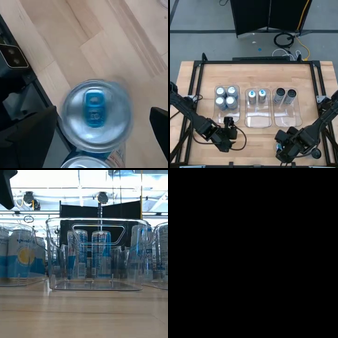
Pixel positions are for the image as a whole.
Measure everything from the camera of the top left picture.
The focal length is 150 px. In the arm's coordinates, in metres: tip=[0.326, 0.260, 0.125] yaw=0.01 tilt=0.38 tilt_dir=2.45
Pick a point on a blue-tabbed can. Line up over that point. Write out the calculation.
Blue-tabbed can: at (96, 114)
Spot straight below the gripper: (107, 106)
Offset right in the image ≈ -0.008 m
Offset up in the image ≈ -0.007 m
Image right, in the arm's axes = (cos(yaw), sin(yaw)) = (cos(0.01), sin(0.01)) = (1.000, 0.010)
Image up, in the arm's axes = (-sin(yaw), cos(yaw)) = (-0.010, 1.000)
Move = offset right × image right + offset up × image up = -0.008 × (1.000, 0.010) + (-0.007) × (-0.010, 1.000) = (-0.008, -0.007) m
Goal = tip + move = (0.326, 0.260) + (-0.008, -0.007) = (0.318, 0.253) m
Distance to move = √((-0.008)² + (-0.007)²) = 0.011 m
Already lined up (within 0.02 m)? 0.011 < 0.02, so yes
